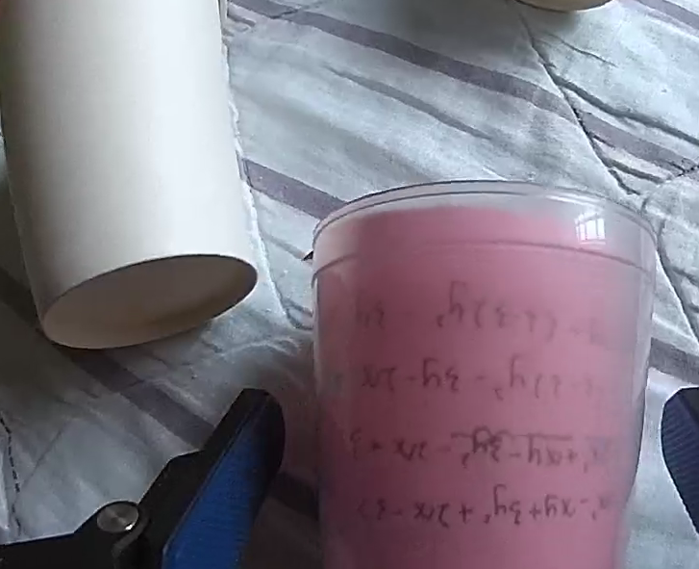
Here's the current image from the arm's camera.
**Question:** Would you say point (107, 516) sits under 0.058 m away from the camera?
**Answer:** No.

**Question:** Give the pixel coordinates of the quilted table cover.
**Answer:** (674, 105)

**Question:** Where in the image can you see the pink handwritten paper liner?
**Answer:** (482, 412)

